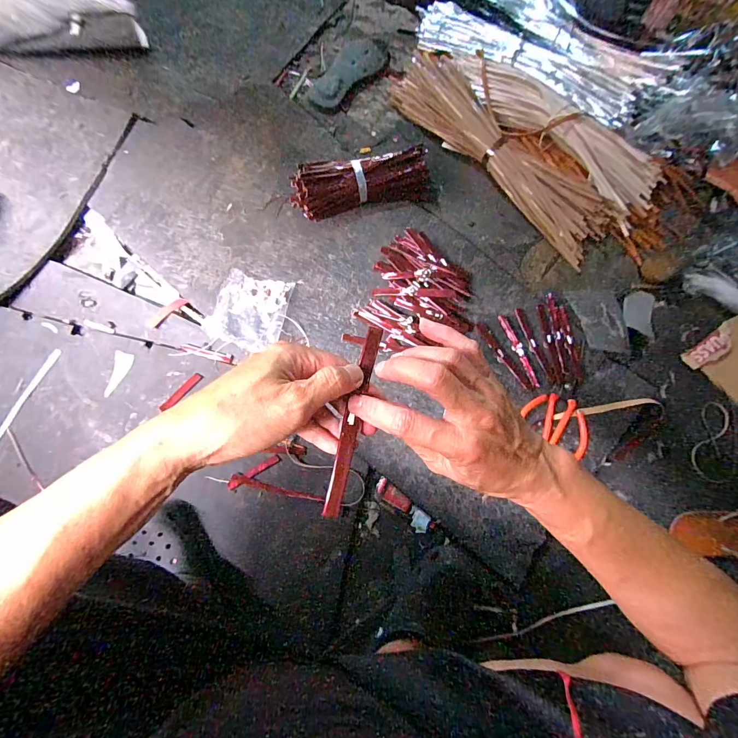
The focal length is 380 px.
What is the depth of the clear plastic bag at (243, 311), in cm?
64.5
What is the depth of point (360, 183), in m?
0.676
